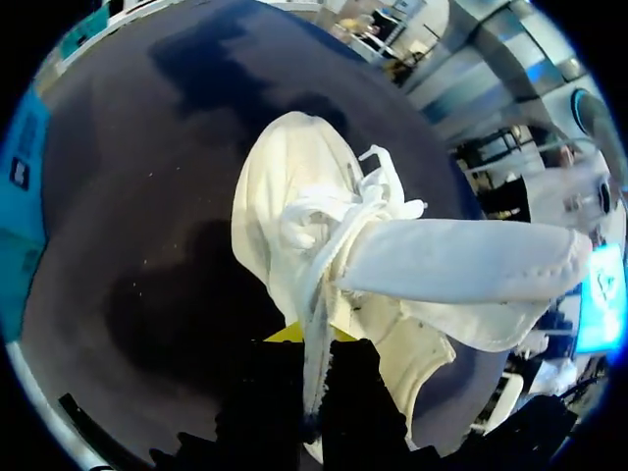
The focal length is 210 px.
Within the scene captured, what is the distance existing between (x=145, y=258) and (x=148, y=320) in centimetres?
6.1

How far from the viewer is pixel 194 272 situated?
0.17 m

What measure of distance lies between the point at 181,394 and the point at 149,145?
275mm

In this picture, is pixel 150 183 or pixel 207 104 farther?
pixel 207 104

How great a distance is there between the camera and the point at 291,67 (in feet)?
0.79

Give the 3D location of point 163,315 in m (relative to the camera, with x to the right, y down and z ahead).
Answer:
(-0.141, 0.071, 0.150)

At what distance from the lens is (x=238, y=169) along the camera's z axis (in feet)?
0.64

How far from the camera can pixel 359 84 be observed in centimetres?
27.9

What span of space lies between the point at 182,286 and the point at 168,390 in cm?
12.1

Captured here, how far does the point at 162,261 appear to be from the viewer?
6.23 inches

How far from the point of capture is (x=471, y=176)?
175.1cm

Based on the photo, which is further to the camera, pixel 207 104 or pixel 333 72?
pixel 333 72

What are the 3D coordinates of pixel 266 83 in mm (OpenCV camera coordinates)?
(-63, -216, 222)

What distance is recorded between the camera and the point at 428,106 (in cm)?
49.8

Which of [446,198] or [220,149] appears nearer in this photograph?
[220,149]

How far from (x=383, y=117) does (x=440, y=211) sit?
177 millimetres

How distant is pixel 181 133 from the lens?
0.18 metres

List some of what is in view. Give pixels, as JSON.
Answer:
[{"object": "tongue", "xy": [461, 265]}]
